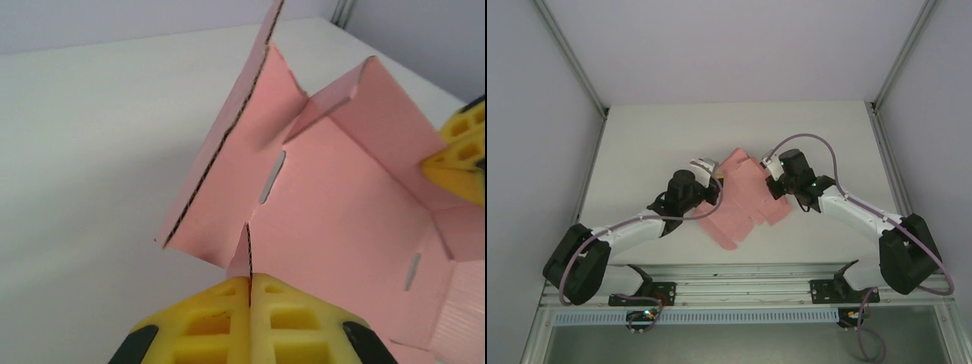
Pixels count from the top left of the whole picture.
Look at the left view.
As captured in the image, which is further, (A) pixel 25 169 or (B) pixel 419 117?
(A) pixel 25 169

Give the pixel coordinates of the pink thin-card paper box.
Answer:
(341, 197)

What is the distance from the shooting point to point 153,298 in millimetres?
228

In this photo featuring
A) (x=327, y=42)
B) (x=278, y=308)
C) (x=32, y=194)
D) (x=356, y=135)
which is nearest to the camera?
(x=278, y=308)

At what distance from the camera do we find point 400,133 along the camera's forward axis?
0.550 ft

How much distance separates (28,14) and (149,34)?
17.2 centimetres

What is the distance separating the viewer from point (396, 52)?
66.4cm

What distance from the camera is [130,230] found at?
0.26 metres

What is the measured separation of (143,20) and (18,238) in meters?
0.40

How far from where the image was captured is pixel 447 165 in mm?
161

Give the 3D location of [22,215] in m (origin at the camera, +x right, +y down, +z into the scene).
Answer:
(-0.188, 0.029, 0.254)

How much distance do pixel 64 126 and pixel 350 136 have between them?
0.31 meters

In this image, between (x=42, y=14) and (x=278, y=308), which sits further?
(x=42, y=14)

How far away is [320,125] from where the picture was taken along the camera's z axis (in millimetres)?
167

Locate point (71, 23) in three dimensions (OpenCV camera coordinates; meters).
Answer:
(-0.245, -0.230, 0.427)

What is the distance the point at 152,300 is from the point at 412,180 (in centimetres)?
20.7

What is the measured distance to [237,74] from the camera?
0.47 meters

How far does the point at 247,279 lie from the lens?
8.6 cm
